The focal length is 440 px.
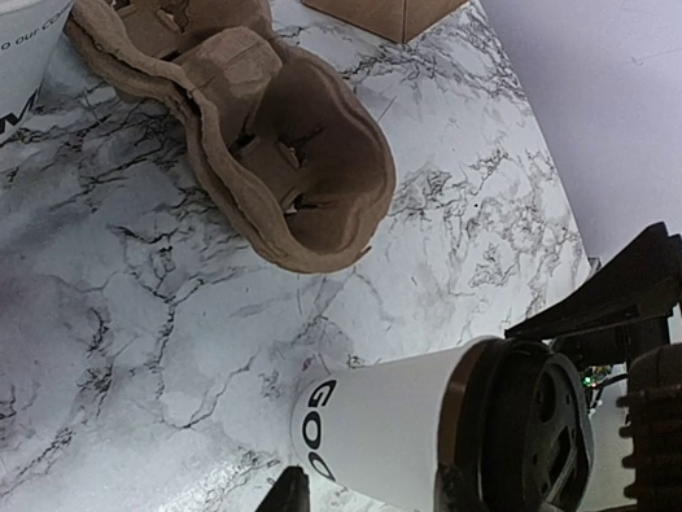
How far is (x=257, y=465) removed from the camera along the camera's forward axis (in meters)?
0.21

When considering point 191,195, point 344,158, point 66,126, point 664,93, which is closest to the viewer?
point 66,126

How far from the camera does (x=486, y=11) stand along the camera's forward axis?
624mm

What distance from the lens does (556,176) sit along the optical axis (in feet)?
1.89

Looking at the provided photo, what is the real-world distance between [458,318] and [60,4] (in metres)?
0.33

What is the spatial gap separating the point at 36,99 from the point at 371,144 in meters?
0.18

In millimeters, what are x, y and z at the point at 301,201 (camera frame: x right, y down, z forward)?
(-22, -31, 245)

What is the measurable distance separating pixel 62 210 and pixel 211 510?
15.9 cm

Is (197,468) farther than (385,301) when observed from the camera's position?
No

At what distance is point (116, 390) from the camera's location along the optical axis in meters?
0.17

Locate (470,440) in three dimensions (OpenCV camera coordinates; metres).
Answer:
(0.042, 0.061, 0.132)

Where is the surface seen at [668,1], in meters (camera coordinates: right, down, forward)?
(0.461, -0.366, 0.428)

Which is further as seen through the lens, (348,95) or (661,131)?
(661,131)

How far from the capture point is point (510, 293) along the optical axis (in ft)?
1.34

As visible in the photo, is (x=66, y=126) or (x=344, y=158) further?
(x=344, y=158)

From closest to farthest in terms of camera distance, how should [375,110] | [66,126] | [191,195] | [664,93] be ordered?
[66,126], [191,195], [375,110], [664,93]

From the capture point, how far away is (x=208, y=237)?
0.22m

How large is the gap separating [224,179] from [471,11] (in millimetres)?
523

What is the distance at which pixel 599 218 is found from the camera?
612mm

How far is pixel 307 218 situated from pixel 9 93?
0.16m

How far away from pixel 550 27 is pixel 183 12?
0.59 metres

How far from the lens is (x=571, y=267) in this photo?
1.756 feet

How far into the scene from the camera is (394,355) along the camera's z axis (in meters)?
0.29
